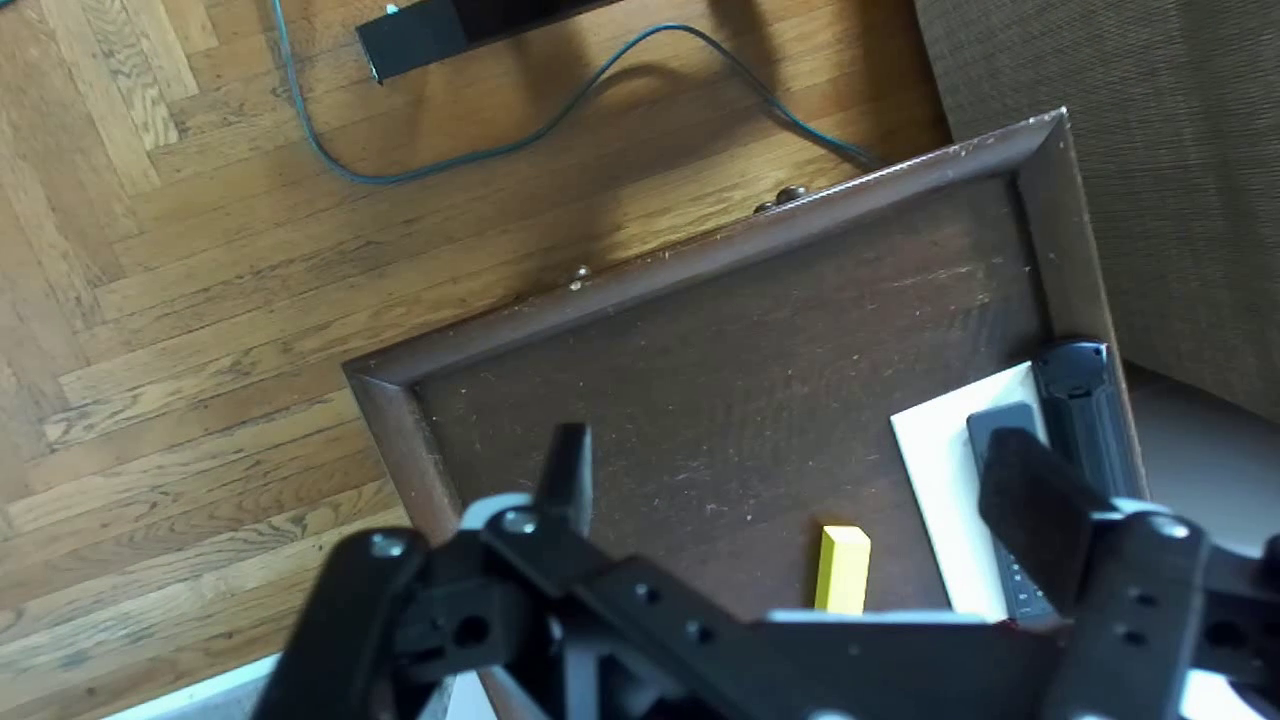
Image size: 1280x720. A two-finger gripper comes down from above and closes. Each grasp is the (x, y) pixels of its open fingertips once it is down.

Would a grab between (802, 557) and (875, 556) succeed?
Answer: Yes

